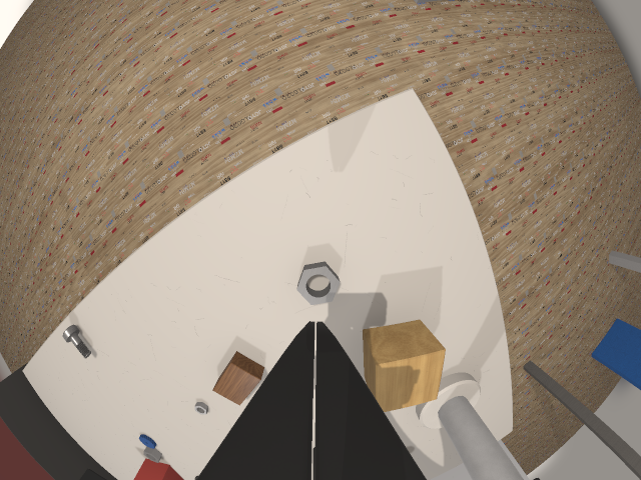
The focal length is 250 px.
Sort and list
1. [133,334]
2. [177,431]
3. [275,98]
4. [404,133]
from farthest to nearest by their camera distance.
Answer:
[275,98] > [177,431] > [133,334] > [404,133]

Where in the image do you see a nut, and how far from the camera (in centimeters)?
[319,294], 21.4 centimeters

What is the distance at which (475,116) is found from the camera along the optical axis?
0.831 m

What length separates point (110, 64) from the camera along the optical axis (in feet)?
2.367

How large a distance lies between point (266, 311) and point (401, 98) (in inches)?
9.40

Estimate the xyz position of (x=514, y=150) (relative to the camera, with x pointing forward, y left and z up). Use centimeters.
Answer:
(85.6, -89.6, 41.4)

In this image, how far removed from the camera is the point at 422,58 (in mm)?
789

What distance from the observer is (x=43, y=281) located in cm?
88.1

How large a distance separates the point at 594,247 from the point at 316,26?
6.932 ft

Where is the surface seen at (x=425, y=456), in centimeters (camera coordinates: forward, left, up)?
(27.8, -17.5, -36.2)

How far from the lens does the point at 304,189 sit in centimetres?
21.0

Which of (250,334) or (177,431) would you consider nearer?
(250,334)

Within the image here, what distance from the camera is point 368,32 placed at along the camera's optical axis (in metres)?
0.767

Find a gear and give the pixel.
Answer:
(147, 441)

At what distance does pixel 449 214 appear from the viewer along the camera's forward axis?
0.217 m

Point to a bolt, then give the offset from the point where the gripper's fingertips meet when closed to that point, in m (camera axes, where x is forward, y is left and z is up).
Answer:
(75, 339), offset (0.081, 0.344, -0.094)

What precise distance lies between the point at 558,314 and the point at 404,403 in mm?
1681

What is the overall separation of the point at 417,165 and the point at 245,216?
0.529 ft

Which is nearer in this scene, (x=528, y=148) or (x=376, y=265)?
(x=376, y=265)

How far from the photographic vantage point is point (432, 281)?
22.7 centimetres

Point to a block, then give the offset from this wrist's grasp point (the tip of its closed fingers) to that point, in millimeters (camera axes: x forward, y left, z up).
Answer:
(403, 364), offset (44, -68, -51)
